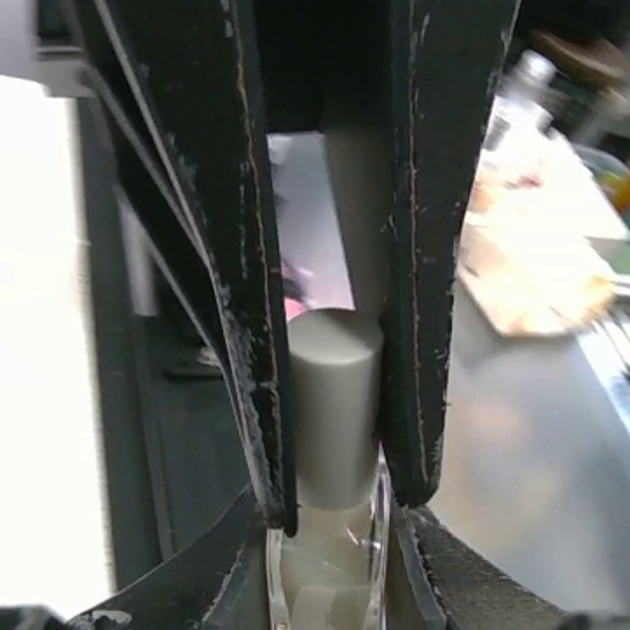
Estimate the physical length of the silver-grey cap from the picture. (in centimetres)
3.2 cm.
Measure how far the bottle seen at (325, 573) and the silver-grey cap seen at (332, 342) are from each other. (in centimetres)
4.1 cm.
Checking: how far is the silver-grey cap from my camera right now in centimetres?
9.8 cm.
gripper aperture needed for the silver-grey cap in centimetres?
1.2 cm.
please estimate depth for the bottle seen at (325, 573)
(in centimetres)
11.6 cm.
